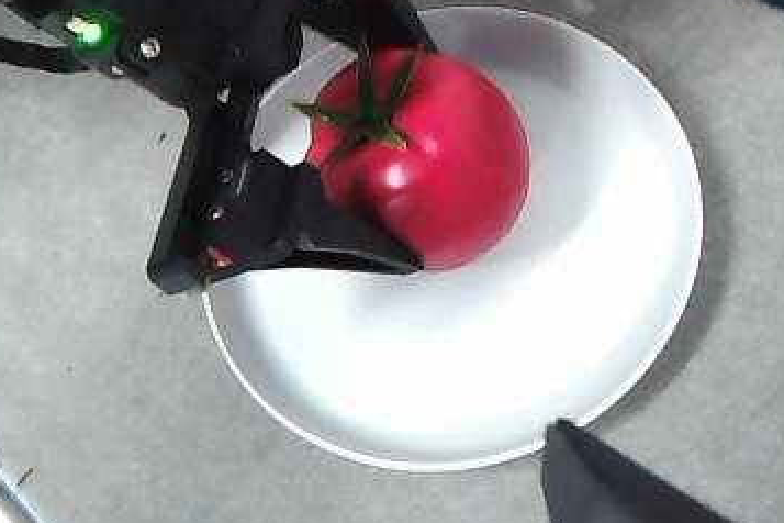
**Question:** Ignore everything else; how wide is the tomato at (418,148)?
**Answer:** Looks like 0.077 m.

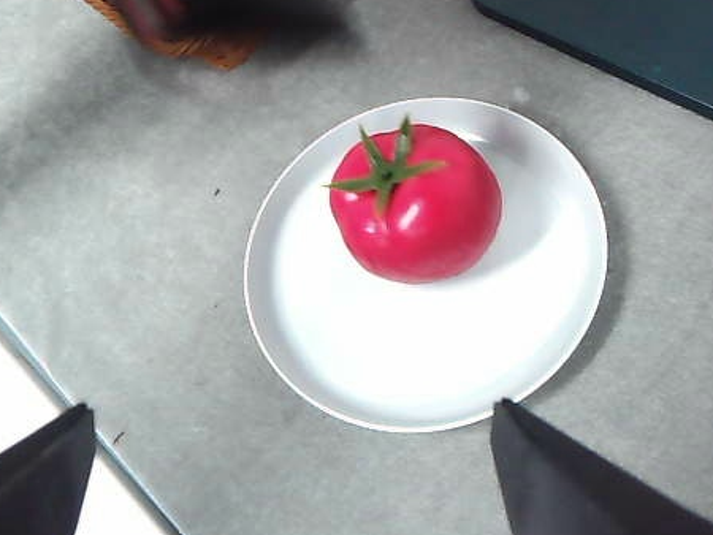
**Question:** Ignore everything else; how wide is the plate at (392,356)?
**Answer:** Looks like 0.184 m.

